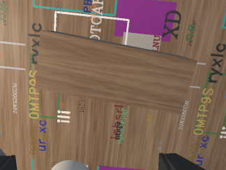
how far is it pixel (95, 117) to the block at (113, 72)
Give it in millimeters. Close to 75 mm.
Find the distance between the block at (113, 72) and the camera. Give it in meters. It's 0.180 m away.
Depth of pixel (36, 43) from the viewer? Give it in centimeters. Approximately 21.7 cm.
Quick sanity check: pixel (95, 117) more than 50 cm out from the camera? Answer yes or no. No
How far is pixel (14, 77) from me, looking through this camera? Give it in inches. About 8.8 in.
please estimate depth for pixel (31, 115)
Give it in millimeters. It's about 233 mm away.
